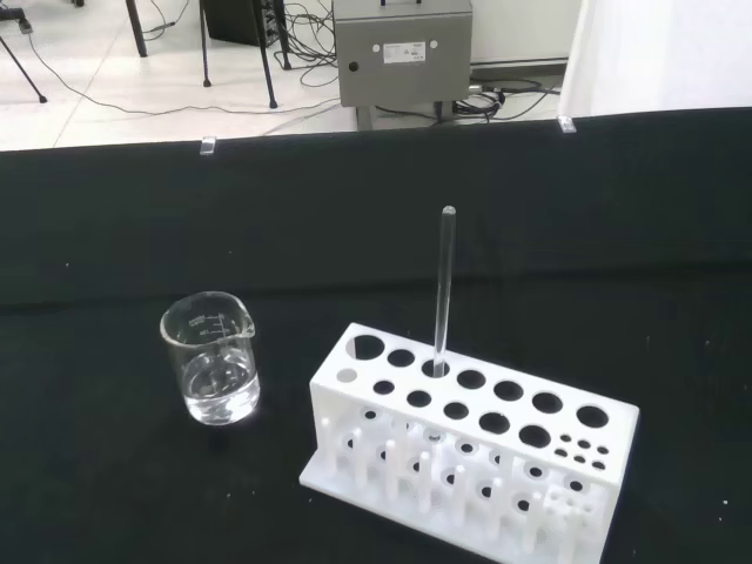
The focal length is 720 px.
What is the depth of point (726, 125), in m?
0.99
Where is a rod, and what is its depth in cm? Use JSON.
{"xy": [448, 214], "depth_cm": 42.0}
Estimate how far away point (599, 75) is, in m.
1.43
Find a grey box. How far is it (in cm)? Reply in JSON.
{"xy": [397, 73], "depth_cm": 239.7}
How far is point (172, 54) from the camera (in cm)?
308.4
